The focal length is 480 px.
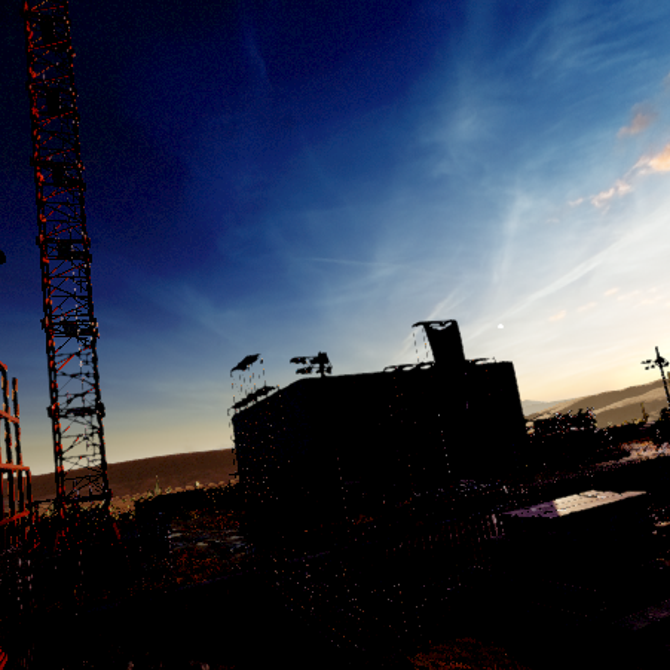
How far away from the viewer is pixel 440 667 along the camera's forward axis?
10.7 m

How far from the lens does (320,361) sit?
28830 mm

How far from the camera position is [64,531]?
25741mm

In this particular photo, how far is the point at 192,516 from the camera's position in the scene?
50065mm

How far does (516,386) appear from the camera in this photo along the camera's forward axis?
50343 millimetres

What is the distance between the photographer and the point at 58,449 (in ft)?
85.5

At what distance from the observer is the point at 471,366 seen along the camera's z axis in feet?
160

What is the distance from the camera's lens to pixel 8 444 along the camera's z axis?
36.4m
